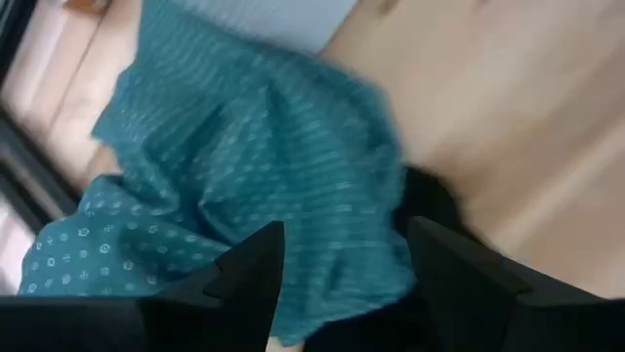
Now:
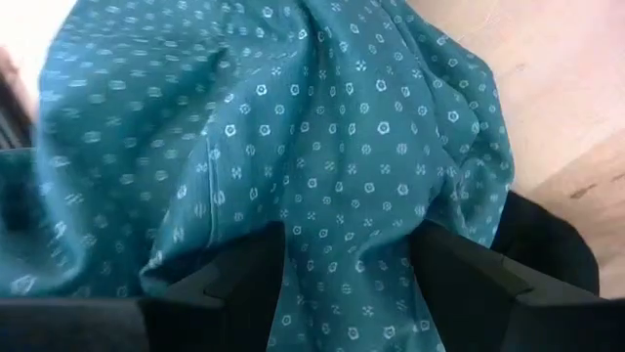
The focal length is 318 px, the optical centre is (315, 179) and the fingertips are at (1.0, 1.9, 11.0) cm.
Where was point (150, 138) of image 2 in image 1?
[192, 156]
